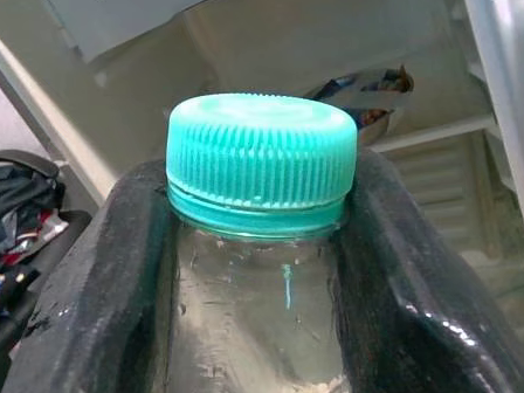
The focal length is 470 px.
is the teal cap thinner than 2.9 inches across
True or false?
True.
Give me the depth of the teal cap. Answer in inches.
2.6 inches.
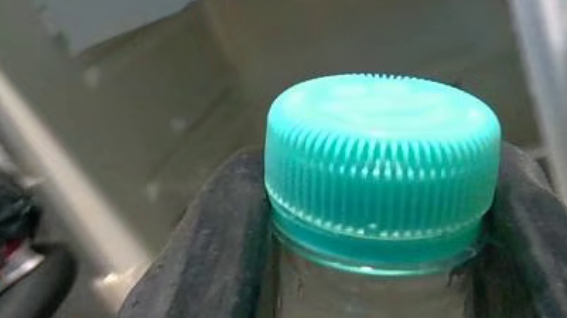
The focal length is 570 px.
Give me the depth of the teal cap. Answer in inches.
2.5 inches.
